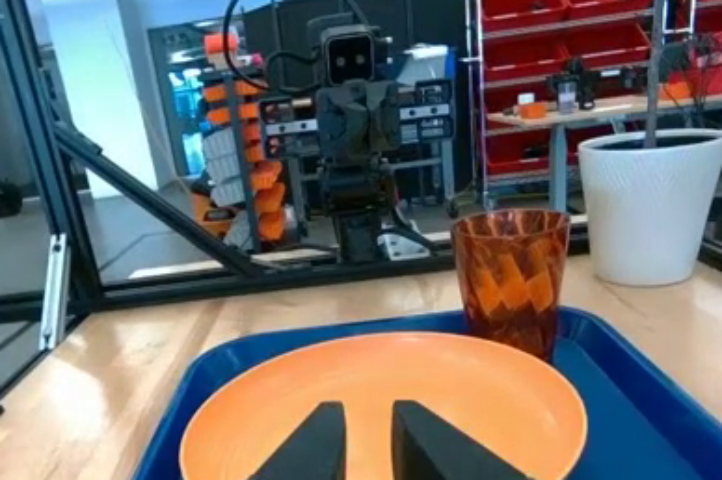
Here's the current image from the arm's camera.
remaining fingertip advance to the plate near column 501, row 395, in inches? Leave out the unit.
11
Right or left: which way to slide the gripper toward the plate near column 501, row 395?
right
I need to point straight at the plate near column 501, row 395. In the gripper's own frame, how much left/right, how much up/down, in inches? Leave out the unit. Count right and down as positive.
5, 5
